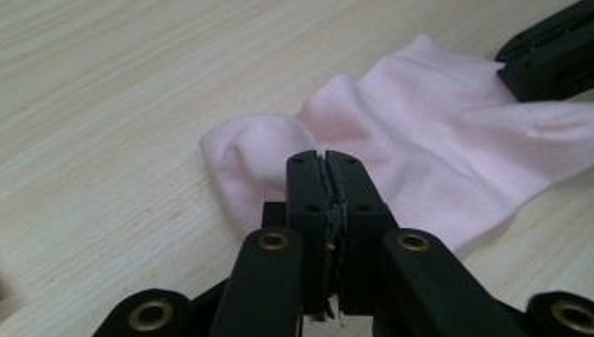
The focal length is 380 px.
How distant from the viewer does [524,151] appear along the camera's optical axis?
0.143 meters

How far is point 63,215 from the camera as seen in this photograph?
0.444ft

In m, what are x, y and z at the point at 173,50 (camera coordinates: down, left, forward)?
(-0.056, 0.059, 0.176)

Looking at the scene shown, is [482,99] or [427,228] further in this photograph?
[482,99]

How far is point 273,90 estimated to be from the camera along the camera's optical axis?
6.59 inches

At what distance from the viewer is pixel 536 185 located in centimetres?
14.6

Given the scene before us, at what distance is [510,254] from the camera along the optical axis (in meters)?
0.137

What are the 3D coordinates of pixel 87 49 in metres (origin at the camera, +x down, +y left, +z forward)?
(-0.056, 0.099, 0.173)

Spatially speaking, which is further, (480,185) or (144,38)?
(144,38)

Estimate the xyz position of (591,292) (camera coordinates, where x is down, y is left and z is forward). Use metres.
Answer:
(0.043, -0.103, 0.133)

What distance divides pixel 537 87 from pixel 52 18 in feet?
0.734

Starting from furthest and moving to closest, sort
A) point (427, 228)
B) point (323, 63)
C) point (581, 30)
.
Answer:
point (323, 63)
point (581, 30)
point (427, 228)

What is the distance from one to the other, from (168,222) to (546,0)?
228 millimetres

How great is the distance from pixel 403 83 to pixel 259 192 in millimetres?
83

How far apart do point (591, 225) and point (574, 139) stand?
3.7cm

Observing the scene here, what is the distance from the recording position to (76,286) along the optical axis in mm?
124

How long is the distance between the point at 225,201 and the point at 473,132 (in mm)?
100

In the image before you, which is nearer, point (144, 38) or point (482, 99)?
point (482, 99)

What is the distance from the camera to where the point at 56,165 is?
144 mm

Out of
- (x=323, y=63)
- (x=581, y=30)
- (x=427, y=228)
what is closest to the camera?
(x=427, y=228)

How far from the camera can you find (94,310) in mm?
121

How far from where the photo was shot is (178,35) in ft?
0.592
